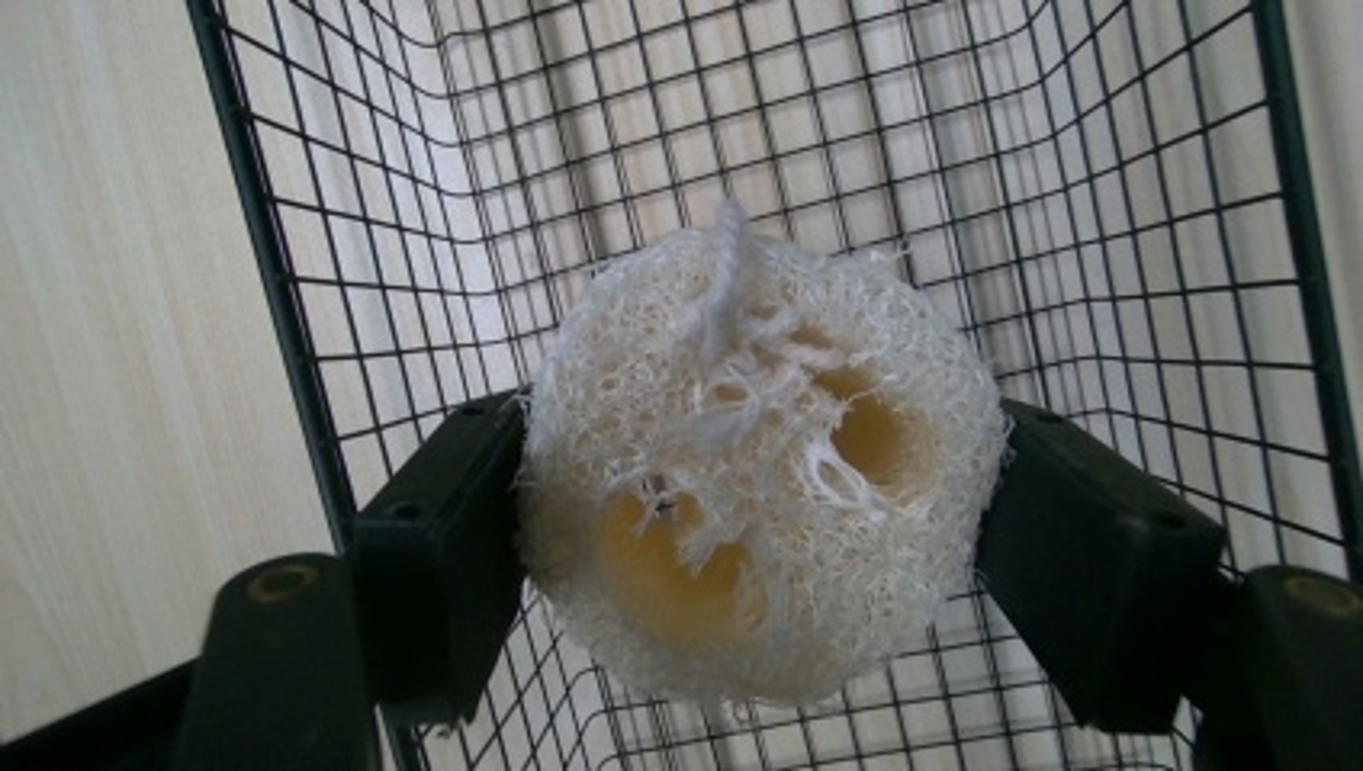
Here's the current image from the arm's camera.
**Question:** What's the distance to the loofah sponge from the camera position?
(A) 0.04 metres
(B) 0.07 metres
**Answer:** (B)

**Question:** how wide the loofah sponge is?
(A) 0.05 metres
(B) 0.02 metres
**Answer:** (A)

